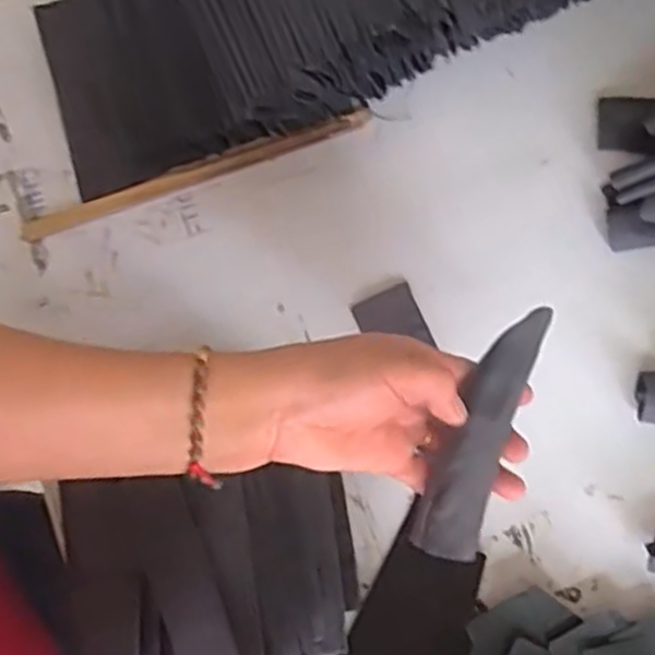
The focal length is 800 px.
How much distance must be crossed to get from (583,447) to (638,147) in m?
0.221

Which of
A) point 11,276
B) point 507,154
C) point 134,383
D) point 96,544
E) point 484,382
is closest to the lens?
point 134,383

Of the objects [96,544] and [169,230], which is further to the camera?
[169,230]

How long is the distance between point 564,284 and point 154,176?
31.6 cm

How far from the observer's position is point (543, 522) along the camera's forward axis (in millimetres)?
537

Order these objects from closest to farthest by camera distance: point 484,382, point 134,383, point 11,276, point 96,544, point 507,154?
point 134,383 → point 484,382 → point 96,544 → point 507,154 → point 11,276

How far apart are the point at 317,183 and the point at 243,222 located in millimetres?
61

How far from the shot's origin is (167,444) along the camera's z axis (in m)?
0.403

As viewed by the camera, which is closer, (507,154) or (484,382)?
(484,382)

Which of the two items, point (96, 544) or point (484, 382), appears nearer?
point (484, 382)

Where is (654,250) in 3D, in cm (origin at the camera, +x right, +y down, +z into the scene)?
(23.3, -5.6, 54.5)

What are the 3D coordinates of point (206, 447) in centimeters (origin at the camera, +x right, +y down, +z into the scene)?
(-5.5, 5.8, 40.3)

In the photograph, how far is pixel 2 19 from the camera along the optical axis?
2.231ft

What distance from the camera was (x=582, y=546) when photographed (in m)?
0.529

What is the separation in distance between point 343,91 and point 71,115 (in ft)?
0.709

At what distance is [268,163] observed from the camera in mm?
628

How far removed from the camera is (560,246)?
568 millimetres

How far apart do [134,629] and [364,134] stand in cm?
37.3

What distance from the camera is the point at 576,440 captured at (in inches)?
21.36

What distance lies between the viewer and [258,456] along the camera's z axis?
0.422 metres

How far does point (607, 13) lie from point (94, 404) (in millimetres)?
467

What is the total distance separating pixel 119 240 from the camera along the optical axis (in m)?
0.643

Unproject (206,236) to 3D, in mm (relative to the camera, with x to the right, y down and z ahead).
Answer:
(-86, -67, 628)
